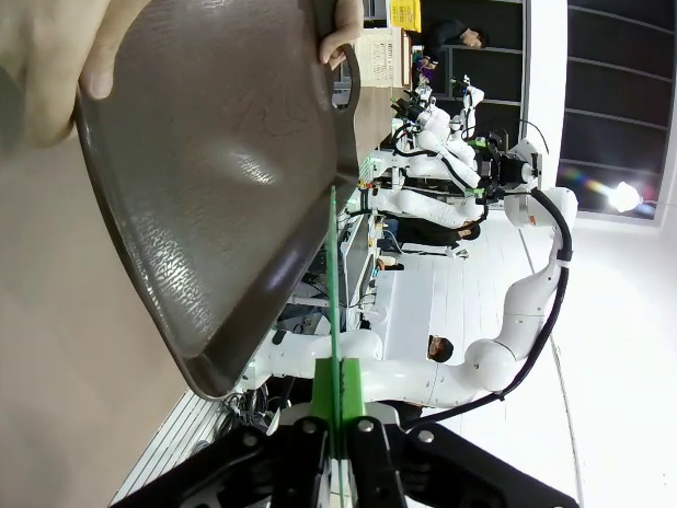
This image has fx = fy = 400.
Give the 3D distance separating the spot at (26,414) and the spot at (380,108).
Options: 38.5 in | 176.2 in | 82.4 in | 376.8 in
82.4 in

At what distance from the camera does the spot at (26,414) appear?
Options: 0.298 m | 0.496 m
0.298 m

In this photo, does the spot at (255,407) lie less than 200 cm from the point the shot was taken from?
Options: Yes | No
Yes

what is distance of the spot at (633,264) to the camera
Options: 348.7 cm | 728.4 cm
348.7 cm

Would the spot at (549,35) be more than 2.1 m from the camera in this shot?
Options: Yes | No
Yes

